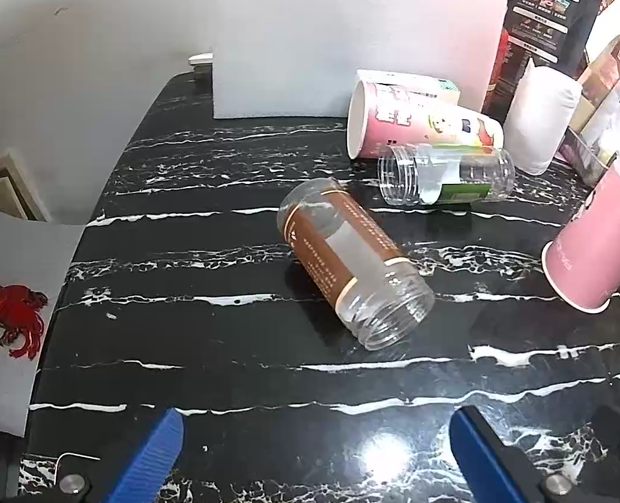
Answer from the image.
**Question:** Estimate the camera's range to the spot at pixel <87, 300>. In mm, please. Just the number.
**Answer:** 268

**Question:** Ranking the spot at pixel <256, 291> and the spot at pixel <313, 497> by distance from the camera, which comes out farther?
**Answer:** spot at pixel <256, 291>

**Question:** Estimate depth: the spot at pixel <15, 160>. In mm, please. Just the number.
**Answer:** 664

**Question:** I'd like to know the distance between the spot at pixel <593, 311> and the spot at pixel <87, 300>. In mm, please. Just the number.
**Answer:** 455

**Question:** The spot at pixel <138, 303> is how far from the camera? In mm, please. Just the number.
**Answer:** 268

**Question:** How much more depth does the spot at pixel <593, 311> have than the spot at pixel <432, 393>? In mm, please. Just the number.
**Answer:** 44

